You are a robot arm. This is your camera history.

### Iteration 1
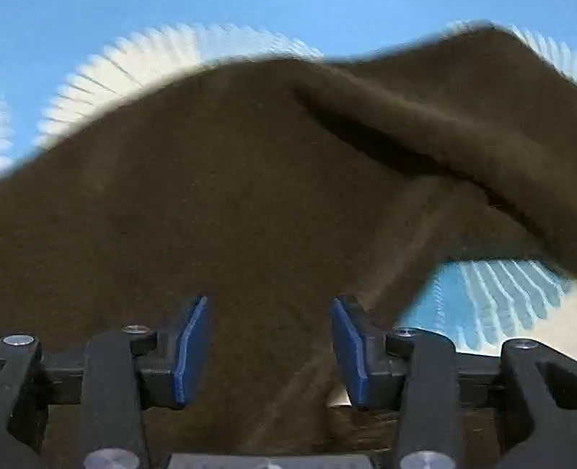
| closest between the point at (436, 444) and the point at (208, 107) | the point at (436, 444) |

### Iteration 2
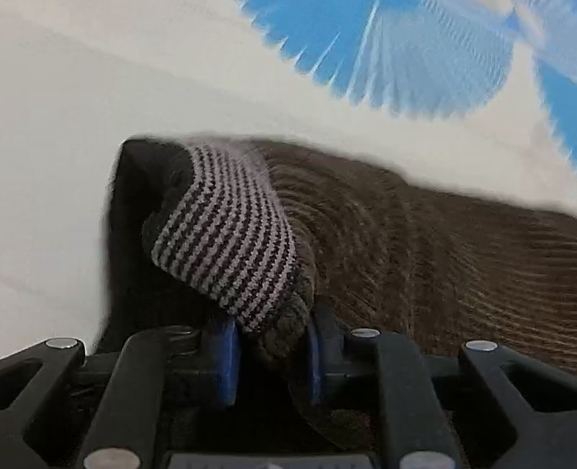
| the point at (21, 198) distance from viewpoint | 26.7 cm |
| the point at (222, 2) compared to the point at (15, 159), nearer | the point at (15, 159) |
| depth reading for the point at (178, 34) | 33.6 cm |

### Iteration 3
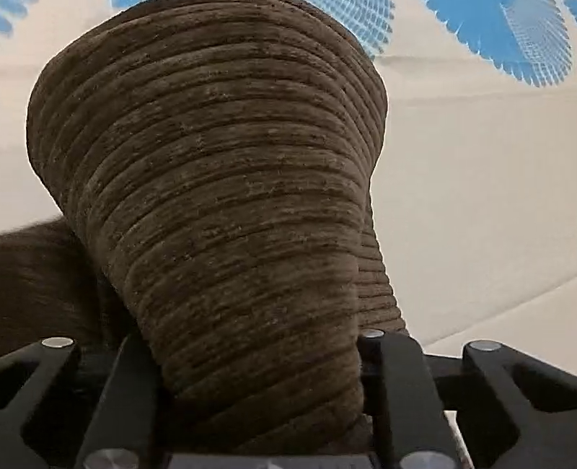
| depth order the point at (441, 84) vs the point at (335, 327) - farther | the point at (441, 84) |
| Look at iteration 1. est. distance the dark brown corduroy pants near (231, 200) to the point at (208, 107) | 8.4 cm |

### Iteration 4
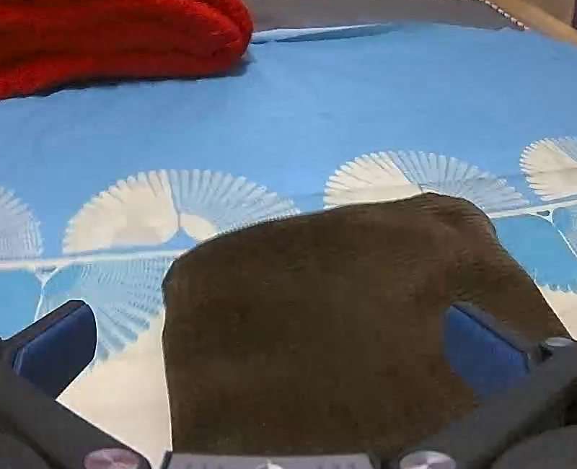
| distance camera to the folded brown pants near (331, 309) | 42.6 cm |
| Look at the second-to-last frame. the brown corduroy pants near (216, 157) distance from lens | 8.9 cm |
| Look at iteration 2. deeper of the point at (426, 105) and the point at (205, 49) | the point at (426, 105) |
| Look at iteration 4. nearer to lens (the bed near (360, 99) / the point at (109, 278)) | the point at (109, 278) |
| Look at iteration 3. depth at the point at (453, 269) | 37.0 cm |
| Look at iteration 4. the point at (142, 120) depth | 79.9 cm |
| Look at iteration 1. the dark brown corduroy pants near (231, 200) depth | 34.2 cm |
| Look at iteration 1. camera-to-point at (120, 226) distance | 33.0 cm |
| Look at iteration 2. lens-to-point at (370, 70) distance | 38.6 cm |
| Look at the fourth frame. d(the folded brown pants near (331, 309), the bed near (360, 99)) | 54.5 cm |
